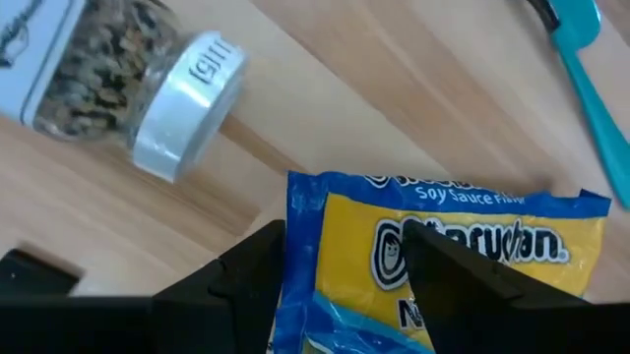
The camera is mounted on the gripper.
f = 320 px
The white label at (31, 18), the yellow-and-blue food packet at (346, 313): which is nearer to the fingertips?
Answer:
The yellow-and-blue food packet.
